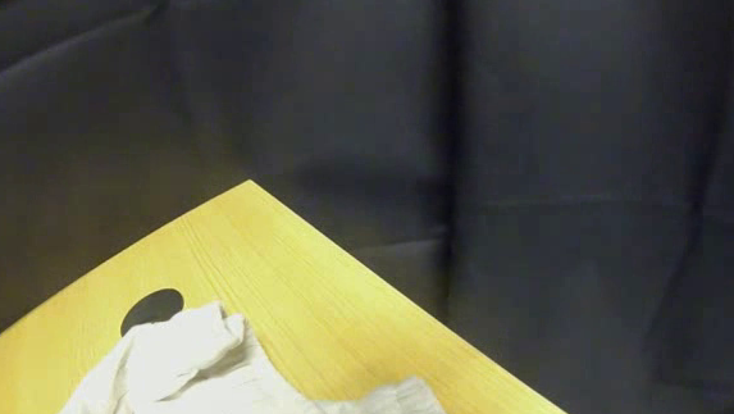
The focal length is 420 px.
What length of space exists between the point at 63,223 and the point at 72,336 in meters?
0.11

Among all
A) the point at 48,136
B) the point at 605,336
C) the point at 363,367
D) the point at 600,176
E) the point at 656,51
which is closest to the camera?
the point at 363,367

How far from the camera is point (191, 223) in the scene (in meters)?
0.32

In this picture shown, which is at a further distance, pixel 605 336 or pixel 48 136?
pixel 605 336

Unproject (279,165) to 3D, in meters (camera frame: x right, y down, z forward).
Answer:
(-0.081, -0.045, 0.378)

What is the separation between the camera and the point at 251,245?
0.26 m

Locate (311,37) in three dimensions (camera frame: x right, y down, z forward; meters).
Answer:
(-0.047, -0.167, 0.324)

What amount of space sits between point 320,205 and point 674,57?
0.39 metres

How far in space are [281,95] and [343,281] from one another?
211mm

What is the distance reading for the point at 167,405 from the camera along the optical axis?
0.15m

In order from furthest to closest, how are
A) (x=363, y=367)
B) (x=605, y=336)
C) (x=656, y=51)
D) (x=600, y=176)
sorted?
(x=605, y=336)
(x=600, y=176)
(x=656, y=51)
(x=363, y=367)

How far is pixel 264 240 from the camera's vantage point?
0.27 m

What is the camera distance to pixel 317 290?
8.31 inches

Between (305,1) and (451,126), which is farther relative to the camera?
(451,126)

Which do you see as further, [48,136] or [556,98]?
[556,98]

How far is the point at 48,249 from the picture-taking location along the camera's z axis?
0.882ft

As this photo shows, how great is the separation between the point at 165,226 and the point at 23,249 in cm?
13.4

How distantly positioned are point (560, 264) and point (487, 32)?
290 mm

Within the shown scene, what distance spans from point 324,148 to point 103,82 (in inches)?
8.33

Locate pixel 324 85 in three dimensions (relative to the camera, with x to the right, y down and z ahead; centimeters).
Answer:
(-3.7, -12.4, 35.2)

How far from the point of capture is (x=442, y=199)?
44.1cm

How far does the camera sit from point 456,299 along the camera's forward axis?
0.47 meters

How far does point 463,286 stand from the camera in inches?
18.05
